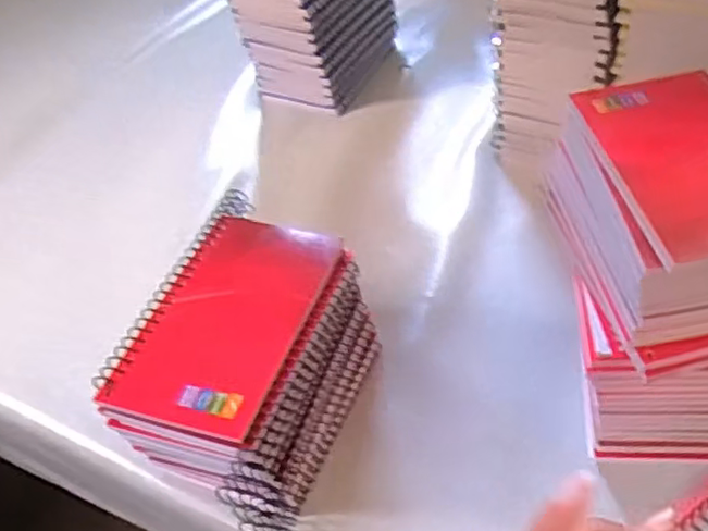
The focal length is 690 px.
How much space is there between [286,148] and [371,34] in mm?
145

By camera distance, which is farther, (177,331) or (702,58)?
(702,58)

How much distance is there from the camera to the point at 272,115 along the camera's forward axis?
653mm

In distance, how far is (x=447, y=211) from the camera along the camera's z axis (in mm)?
558

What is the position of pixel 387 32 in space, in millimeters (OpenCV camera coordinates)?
(34, -229, 679)

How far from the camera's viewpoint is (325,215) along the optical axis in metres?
0.566

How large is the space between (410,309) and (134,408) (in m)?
0.207

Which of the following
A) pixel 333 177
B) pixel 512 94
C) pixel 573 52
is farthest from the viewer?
pixel 333 177

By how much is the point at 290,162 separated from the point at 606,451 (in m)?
0.356

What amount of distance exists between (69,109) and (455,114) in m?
0.399

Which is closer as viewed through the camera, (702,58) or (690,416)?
(690,416)

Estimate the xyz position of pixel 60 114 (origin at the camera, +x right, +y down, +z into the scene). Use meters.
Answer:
(-0.292, -0.152, 0.738)

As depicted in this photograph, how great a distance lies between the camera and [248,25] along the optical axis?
0.620 m

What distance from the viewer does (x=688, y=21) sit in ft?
1.327

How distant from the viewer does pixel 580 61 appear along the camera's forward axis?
47.8cm

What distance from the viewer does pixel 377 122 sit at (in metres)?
0.635

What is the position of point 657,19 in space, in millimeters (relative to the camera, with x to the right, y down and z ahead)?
(191, -156, 415)

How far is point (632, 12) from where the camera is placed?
424mm

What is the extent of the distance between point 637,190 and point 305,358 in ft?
0.599

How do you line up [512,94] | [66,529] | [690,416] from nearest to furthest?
[690,416] → [512,94] → [66,529]

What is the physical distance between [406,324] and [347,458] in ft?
0.346

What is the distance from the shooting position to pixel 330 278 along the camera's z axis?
15.14 inches

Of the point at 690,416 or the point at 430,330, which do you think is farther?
the point at 430,330
